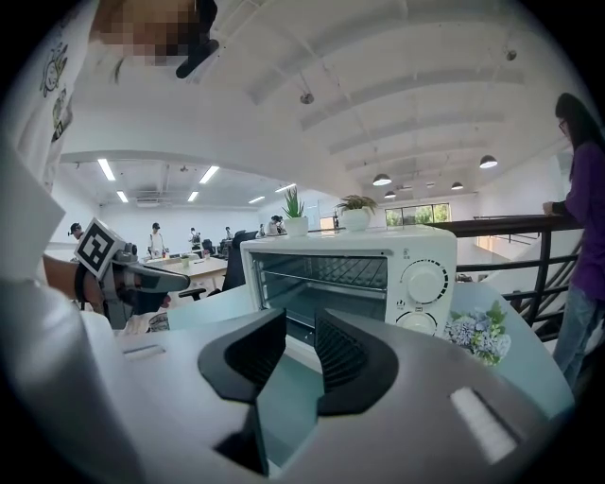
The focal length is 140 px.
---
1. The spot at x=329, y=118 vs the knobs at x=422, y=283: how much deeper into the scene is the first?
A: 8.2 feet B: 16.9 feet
A
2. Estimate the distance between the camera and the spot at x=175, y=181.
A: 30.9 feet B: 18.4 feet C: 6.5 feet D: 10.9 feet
D
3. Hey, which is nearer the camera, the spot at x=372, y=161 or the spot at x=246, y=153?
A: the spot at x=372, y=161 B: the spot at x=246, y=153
B
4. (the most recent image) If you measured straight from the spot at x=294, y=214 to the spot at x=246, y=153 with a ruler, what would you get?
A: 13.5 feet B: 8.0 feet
B
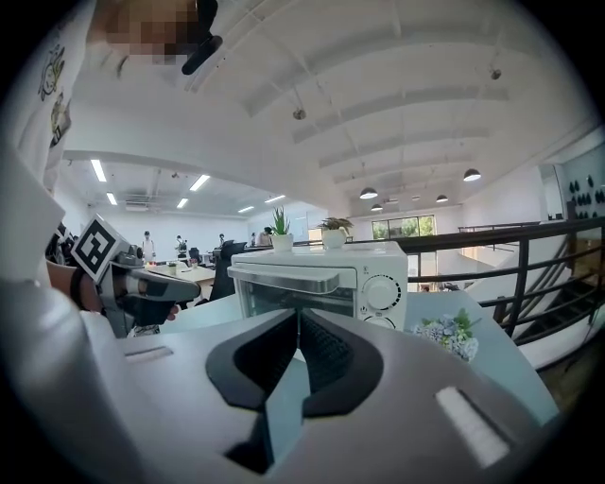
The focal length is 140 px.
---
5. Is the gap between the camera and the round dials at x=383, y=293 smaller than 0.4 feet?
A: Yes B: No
B
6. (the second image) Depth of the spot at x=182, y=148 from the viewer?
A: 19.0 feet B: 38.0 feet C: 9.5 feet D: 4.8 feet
D
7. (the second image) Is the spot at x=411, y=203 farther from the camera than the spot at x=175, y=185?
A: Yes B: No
A
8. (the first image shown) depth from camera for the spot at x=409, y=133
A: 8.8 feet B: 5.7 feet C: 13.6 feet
A
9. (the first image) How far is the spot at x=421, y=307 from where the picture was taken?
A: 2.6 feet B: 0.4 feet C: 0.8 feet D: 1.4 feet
B
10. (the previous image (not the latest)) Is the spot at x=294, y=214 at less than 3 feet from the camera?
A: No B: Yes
B
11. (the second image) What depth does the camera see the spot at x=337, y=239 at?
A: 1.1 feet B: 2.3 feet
A
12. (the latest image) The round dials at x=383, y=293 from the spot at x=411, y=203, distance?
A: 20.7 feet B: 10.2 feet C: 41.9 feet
A
